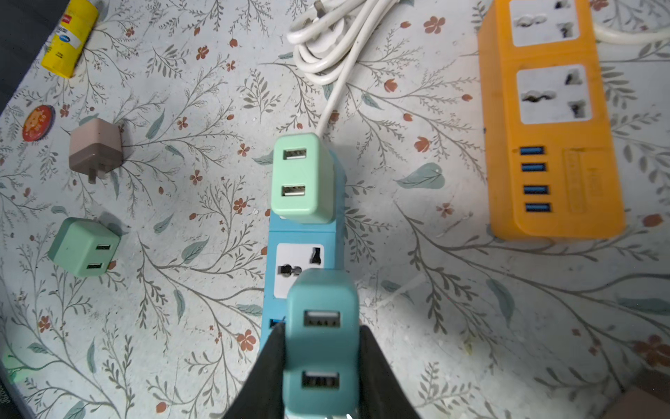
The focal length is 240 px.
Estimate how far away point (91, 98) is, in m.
0.294
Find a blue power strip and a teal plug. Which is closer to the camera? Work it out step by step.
Blue power strip: pixel (287, 232), depth ≈ 16.3 cm
Teal plug: pixel (319, 384), depth ≈ 7.8 cm
Comparison: 7.8 < 16.3
Answer: teal plug
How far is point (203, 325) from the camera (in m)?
0.198
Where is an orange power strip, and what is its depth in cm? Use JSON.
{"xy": [555, 189], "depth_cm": 12.9}
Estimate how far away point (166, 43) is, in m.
0.278
